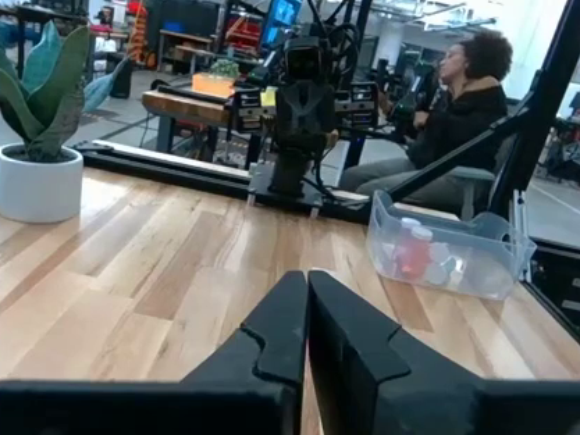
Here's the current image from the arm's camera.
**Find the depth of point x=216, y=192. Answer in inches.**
30.7 inches

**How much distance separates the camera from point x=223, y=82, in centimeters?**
216.9 centimeters

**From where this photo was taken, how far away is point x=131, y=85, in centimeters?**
479.6 centimeters

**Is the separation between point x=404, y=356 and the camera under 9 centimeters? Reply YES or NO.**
YES

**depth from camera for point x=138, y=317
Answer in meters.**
0.409 meters

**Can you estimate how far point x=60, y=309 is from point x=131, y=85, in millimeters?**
4895 millimeters

